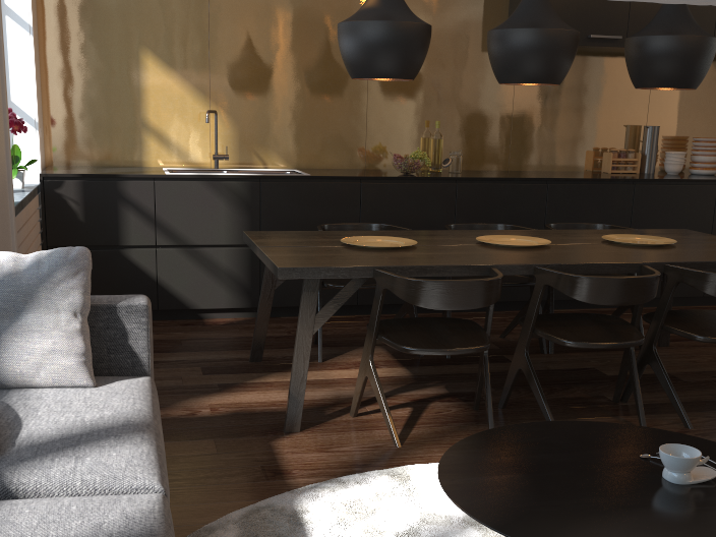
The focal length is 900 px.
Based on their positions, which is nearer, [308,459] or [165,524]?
[165,524]

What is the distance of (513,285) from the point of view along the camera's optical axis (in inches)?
189

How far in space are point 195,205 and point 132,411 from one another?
3.00 m

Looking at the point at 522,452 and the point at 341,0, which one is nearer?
the point at 522,452

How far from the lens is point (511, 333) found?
5451 millimetres

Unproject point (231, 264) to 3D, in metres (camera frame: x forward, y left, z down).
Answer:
(5.53, 0.78, -0.02)

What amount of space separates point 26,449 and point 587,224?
3926 mm

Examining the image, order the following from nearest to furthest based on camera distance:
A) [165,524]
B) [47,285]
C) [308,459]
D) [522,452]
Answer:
1. [165,524]
2. [522,452]
3. [47,285]
4. [308,459]

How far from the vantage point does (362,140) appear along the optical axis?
6326 mm

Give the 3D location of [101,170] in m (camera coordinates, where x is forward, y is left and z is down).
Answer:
(5.55, 1.58, -0.60)

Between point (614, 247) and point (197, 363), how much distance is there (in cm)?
214

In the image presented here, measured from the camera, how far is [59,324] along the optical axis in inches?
107

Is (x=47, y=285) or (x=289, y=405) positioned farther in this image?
(x=289, y=405)

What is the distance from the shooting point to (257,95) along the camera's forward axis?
6099mm

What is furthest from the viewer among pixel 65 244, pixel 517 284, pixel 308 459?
pixel 65 244

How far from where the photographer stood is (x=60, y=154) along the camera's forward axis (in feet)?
19.2

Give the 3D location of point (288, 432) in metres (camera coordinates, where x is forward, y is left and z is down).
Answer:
(3.61, 0.28, 0.67)

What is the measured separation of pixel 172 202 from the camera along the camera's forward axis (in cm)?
538

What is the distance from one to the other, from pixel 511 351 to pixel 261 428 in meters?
1.86

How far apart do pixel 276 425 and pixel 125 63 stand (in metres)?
3.14

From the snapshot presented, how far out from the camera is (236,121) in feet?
20.0

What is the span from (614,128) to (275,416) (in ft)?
13.4

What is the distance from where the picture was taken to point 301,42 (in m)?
6.11
